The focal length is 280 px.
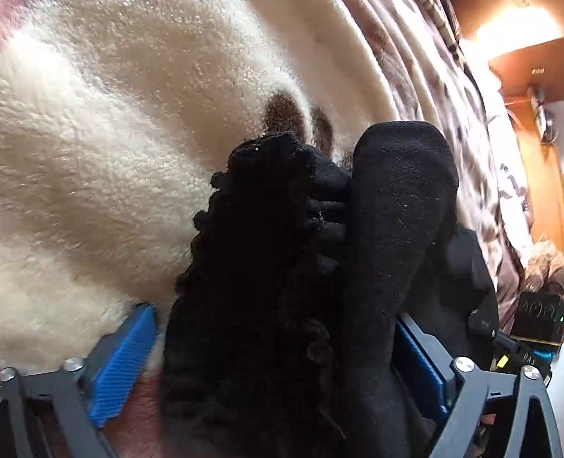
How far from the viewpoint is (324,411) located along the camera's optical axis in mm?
80

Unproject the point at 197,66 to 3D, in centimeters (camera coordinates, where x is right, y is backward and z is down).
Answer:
(-3.6, -9.9, -7.0)

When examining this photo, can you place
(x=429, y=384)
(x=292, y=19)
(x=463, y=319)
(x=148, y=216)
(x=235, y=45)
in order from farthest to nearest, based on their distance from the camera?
(x=463, y=319) > (x=292, y=19) > (x=235, y=45) > (x=148, y=216) > (x=429, y=384)

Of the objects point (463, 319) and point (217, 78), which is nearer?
point (217, 78)

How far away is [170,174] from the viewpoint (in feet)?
0.31

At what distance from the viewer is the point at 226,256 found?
103 mm

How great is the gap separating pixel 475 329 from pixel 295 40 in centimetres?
31.1

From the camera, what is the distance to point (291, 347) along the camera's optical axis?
93 millimetres

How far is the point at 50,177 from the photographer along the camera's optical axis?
6.4 centimetres

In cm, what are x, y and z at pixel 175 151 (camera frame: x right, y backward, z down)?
(-4.0, -9.7, -2.9)

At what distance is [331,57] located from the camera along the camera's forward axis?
0.16 m

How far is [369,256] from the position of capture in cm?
8.9

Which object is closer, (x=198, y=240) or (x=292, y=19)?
(x=198, y=240)

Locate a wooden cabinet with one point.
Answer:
(549, 173)

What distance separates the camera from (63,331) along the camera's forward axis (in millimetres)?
67

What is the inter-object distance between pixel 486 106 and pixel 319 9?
4.304 ft

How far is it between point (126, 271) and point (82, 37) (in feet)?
0.30
